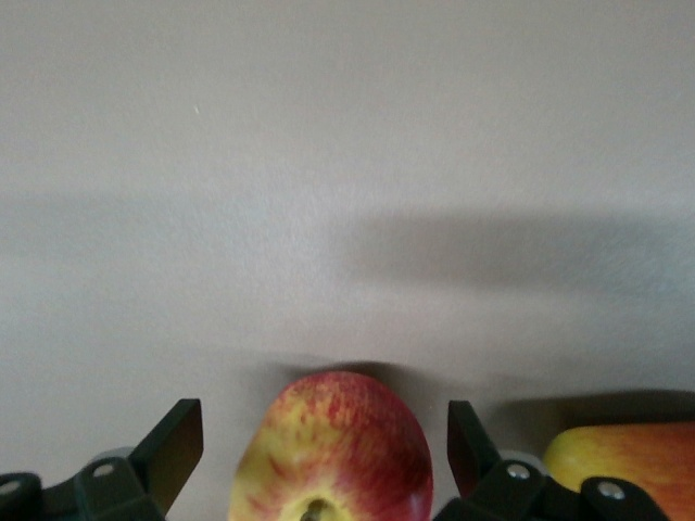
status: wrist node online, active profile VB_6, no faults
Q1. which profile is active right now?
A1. VB_6

Q2. Less than 360 mm from the camera: is that where the spot at (248, 131) is? (Y/N)
A2. Y.

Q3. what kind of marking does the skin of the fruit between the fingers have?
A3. red streaks over yellow

Q4. Depth of the red-yellow oval fruit located at (623, 465) from the viewer? Use a full sentence.
A4. The camera sees the red-yellow oval fruit located at (623, 465) at a depth of 134 mm.

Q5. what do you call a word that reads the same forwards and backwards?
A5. It's called a palindrome.

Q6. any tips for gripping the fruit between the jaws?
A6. Close slowly with light force so the skin doesn't bruise.

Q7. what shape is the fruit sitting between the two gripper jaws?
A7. It's roundish, narrowing a bit toward one side.

